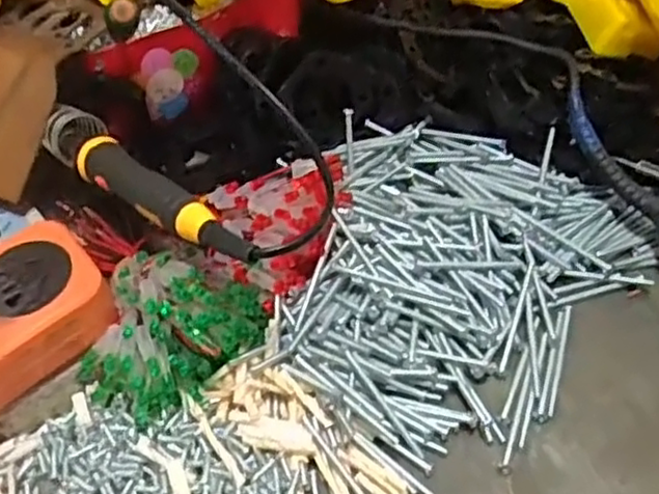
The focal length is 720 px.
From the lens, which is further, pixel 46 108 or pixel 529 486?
pixel 46 108

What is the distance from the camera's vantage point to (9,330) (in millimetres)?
304

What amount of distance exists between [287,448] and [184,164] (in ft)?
0.627

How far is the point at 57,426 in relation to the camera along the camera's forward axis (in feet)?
1.095

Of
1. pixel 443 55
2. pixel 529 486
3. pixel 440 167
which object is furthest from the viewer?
pixel 443 55

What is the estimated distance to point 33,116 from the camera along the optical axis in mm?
383

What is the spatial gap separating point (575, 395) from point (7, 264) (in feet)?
0.893

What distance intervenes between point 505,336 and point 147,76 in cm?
25.3

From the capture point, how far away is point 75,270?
1.048ft

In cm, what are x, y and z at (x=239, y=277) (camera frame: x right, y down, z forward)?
(-4.5, 1.5, 35.5)

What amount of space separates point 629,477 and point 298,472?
145 mm

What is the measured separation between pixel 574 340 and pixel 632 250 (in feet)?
0.230

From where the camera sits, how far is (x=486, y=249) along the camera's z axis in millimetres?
383

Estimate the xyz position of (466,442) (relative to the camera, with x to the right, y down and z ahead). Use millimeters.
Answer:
(63, 90, 334)

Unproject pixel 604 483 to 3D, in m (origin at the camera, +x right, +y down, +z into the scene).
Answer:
(0.120, 0.103, 0.318)

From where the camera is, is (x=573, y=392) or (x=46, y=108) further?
(x=46, y=108)

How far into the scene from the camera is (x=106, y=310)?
1.071ft

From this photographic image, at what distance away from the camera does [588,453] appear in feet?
1.069

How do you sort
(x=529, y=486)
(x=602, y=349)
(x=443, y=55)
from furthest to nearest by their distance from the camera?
(x=443, y=55) → (x=602, y=349) → (x=529, y=486)

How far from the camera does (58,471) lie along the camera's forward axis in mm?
325

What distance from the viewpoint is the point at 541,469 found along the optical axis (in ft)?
1.057

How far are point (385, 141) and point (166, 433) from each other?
21.4cm
